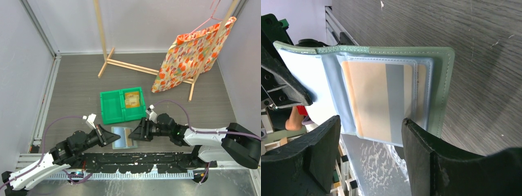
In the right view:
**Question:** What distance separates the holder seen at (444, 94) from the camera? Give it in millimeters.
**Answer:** ~127 mm

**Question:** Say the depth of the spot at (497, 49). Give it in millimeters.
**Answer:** ~141 mm

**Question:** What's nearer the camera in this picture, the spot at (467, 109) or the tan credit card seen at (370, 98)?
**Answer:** the tan credit card seen at (370, 98)

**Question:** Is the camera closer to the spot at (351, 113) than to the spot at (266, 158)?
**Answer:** nope

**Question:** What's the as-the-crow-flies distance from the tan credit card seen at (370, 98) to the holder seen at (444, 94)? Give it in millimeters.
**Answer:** ~57 mm

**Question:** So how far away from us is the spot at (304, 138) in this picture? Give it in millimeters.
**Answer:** ~91 mm

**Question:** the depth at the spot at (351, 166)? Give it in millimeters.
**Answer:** ~686 mm

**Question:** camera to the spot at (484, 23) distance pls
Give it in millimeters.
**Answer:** ~146 mm

